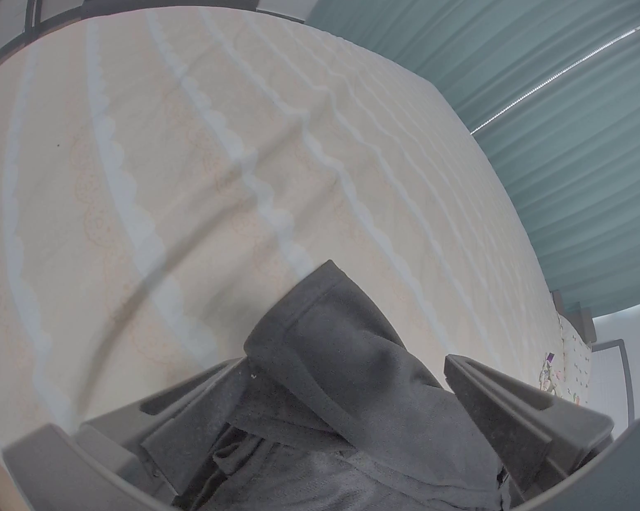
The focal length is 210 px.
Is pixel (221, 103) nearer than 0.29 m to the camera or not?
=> yes
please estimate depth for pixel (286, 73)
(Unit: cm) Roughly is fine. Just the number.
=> 22
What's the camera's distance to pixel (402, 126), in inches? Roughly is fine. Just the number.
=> 13
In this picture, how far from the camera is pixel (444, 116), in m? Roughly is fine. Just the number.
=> 0.60
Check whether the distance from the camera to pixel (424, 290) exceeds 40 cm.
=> no
